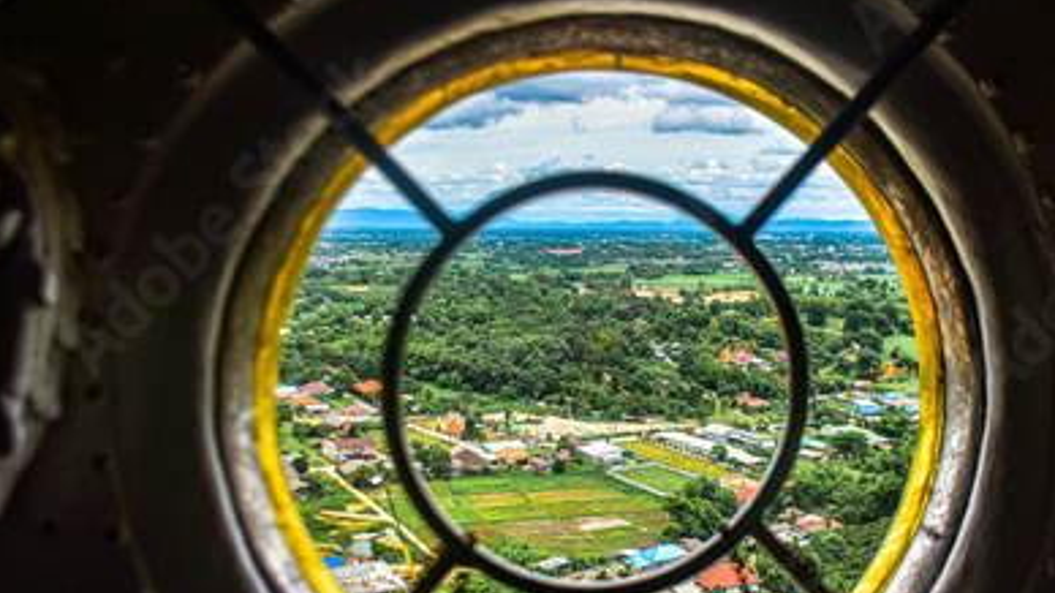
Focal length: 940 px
### From the camera's point of view, is the metal cross bar at pixel column 297, row 74 or the yellow painted ring at pixel column 871, row 575 farther away? Answer in a sentence.
Of the yellow painted ring at pixel column 871, row 575 and the metal cross bar at pixel column 297, row 74, the one farther from the camera is the yellow painted ring.

### how far is it the metal cross bar at pixel column 297, row 74 to the yellow painted ring at pixel column 871, row 575
Answer in a sentence.
The vector from the metal cross bar at pixel column 297, row 74 to the yellow painted ring at pixel column 871, row 575 has a length of 92.9 centimeters.

